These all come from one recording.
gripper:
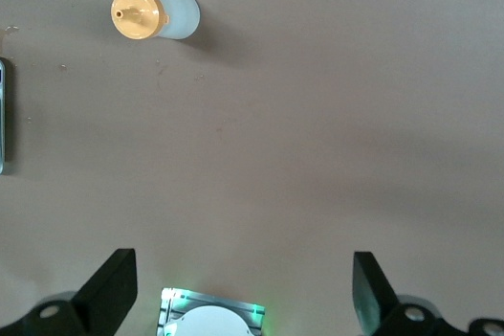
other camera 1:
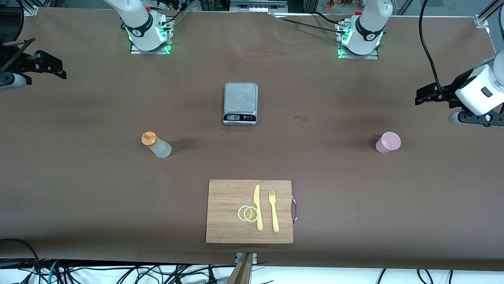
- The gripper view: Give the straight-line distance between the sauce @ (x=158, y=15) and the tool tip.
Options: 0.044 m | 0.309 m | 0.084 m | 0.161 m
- 0.309 m
